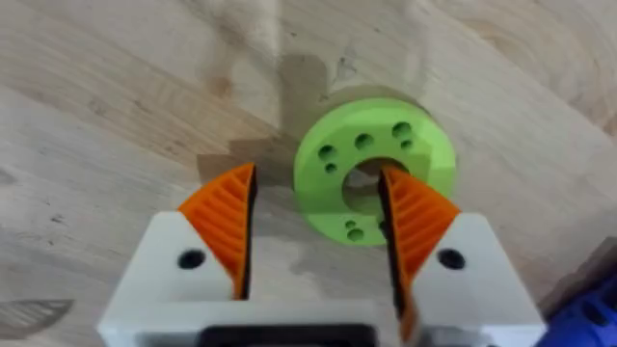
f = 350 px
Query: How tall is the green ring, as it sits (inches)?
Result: 0.8 in.
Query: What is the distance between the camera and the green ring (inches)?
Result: 6.9 in.
